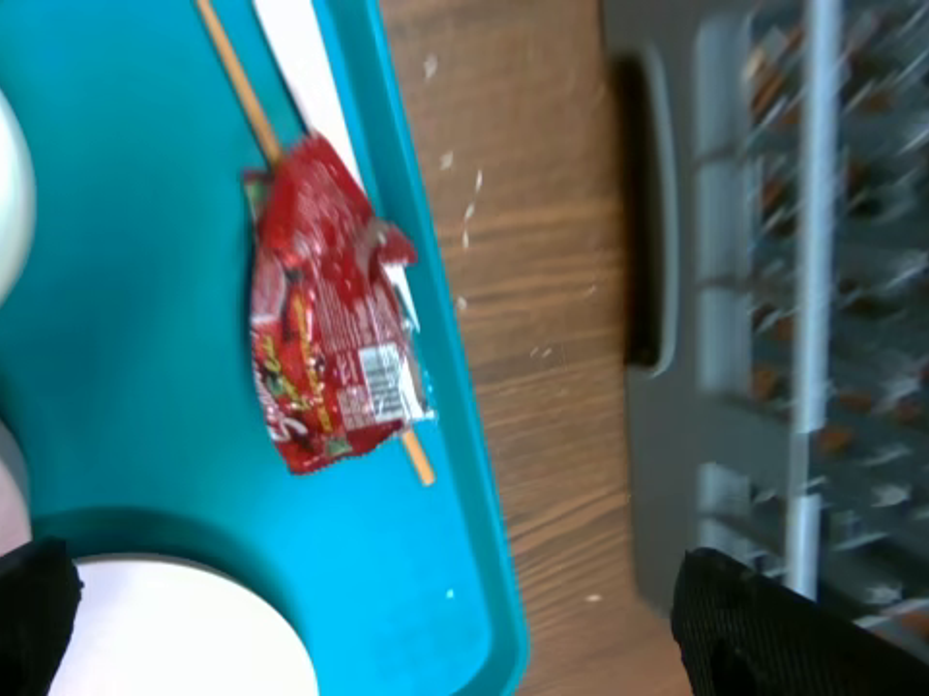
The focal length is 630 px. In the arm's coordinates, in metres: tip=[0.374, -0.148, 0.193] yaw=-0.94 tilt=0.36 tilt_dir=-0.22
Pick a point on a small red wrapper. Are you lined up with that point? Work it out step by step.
Small red wrapper: pixel (329, 341)
Where the gripper would land: (261, 344)
Gap right in the picture ≈ 0.027 m
Gap up in the picture ≈ 0.001 m
Picture right, in the arm's axes = (cos(yaw), sin(yaw)) = (cos(-0.94), sin(-0.94)) = (0.590, -0.808)
Picture up, in the arm's axes = (-sin(yaw), cos(yaw)) = (0.808, 0.590)
Move = gap right × picture right + gap up × picture up = 0.027 × (0.590, -0.808) + 0.001 × (0.808, 0.590) = (0.017, -0.021) m
New position = tip + move = (0.374, -0.148) + (0.017, -0.021) = (0.391, -0.169) m
Distance to move = √(0.017² + (-0.021)²) = 0.027 m
Lined up (within 0.02 m)? 0.027 ≥ 0.02, so no
